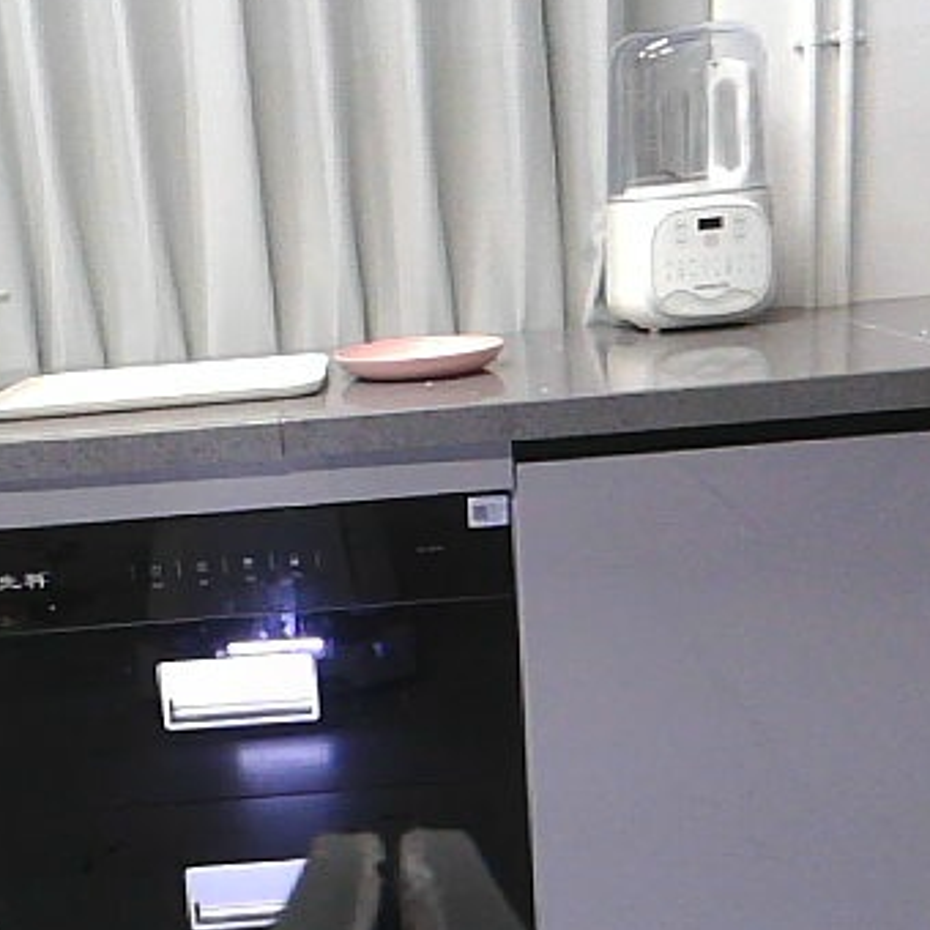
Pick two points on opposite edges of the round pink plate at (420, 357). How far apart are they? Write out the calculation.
True size ≈ 18.4 cm
Endpoints: (337, 361), (496, 354)
Size in the image = √((496 - 337)² + (361 - 354)²) = 159 px
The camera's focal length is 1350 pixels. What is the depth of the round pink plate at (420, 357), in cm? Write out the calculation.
Depth = focal length × true size / size in the image = 1350 × 18.4 / 159 = 156.2 cm
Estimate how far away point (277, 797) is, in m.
1.466
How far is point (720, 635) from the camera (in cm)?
140.4
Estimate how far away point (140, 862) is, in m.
1.489
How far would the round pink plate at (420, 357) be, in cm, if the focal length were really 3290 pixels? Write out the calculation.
Depth = focal length × true size / size in the image = 3290 × 18.4 / 159 = 380.7 cm
